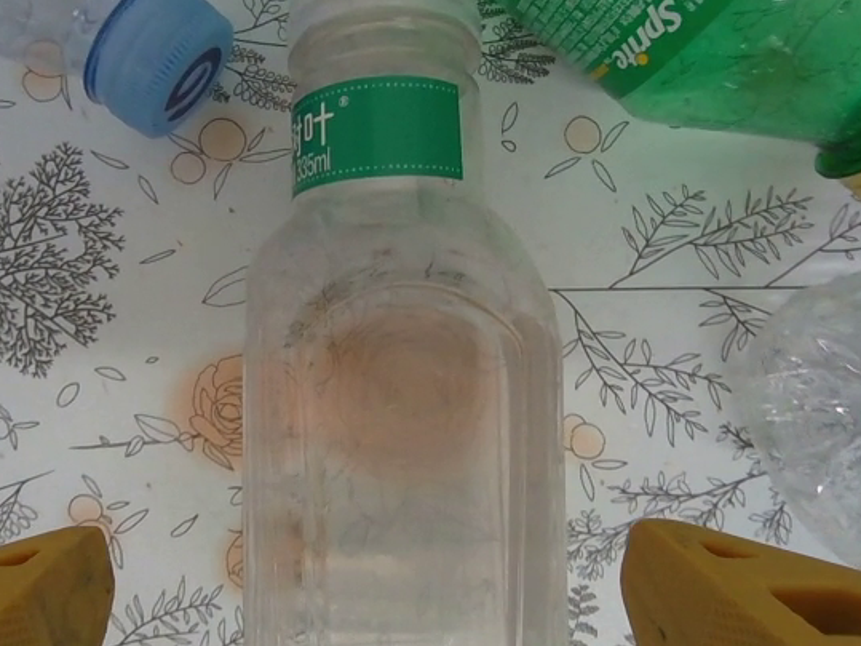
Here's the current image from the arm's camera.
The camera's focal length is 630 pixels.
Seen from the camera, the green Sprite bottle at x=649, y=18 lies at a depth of 10.9 cm.
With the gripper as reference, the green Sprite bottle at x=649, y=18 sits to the right.
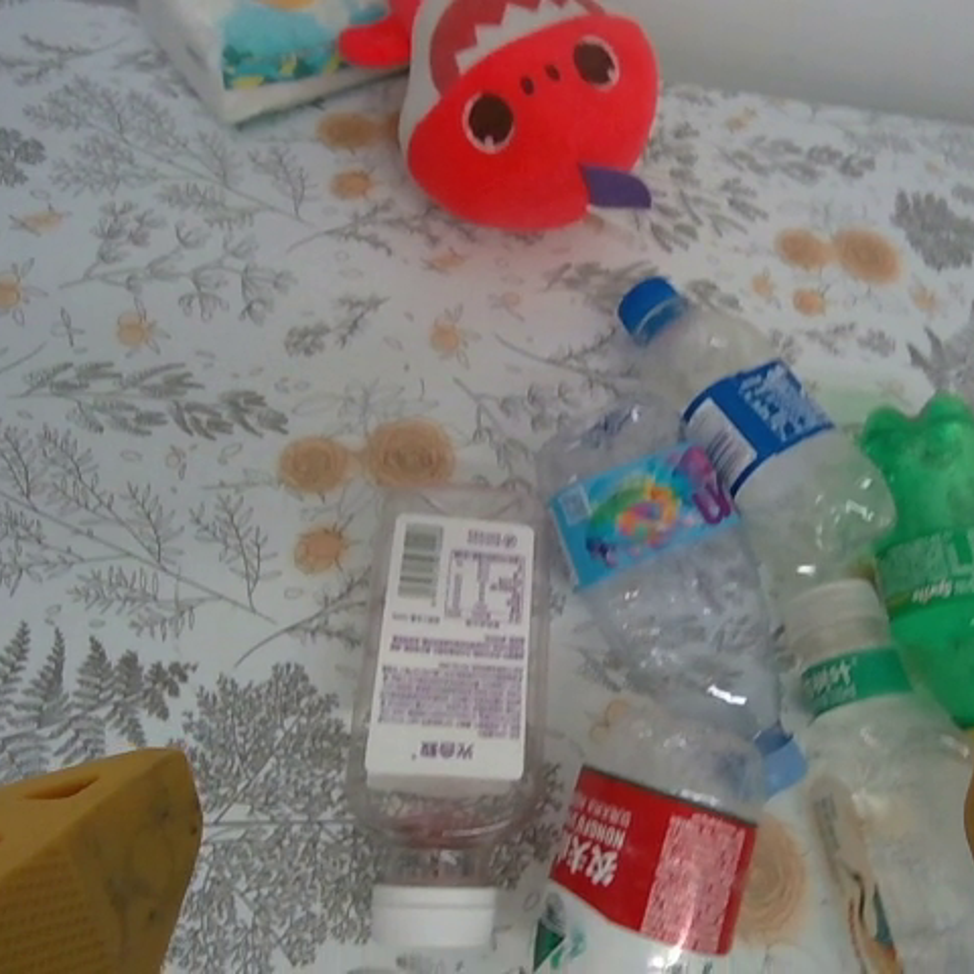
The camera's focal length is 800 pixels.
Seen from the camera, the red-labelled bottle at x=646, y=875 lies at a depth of 23.5 cm.
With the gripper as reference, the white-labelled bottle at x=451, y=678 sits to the left.
